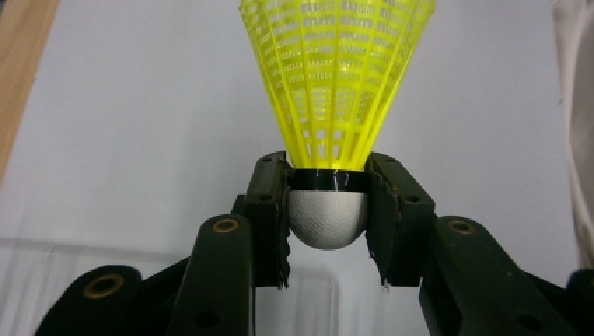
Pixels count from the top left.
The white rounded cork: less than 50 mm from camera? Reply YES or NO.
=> NO
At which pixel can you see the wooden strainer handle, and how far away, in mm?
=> There isn't a wooden strainer handle in this view.
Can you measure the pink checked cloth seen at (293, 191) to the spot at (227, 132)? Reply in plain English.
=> I'd need a view that shows the pink checked cloth, and this one doesn't.
